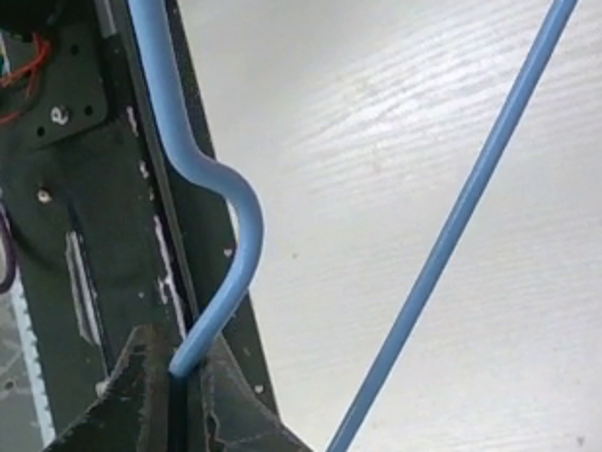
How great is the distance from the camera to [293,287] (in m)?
0.468

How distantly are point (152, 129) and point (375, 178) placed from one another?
150mm

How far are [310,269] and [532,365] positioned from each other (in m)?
0.122

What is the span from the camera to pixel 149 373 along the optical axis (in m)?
0.113

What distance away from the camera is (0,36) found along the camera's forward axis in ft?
1.798

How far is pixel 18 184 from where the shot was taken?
538 millimetres

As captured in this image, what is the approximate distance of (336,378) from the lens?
458 millimetres

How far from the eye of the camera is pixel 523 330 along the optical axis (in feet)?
1.373

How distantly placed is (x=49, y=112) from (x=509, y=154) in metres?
0.278

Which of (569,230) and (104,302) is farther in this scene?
(104,302)

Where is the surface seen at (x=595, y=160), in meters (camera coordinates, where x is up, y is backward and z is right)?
(0.029, -0.405, 0.132)

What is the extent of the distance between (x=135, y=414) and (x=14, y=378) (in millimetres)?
486

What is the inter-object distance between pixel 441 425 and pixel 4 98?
338 mm

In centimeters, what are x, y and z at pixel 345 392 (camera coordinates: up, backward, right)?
(-8.9, -45.6, 2.2)

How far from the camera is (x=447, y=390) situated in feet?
1.424

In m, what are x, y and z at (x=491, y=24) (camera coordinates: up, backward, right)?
(0.097, -0.422, 0.089)

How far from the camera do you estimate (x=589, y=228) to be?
0.407 meters

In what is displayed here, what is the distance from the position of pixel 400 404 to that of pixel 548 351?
7.9 centimetres

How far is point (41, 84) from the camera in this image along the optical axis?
52.2 cm
